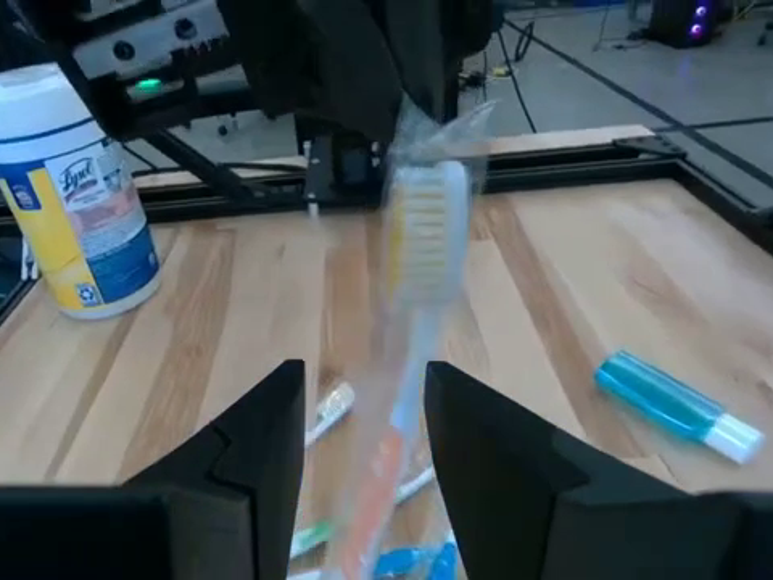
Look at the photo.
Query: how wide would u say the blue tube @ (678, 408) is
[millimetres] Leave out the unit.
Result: 31
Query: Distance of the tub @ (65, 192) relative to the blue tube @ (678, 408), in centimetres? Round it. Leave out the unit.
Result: 47
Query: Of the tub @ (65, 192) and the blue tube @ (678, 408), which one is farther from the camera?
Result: tub
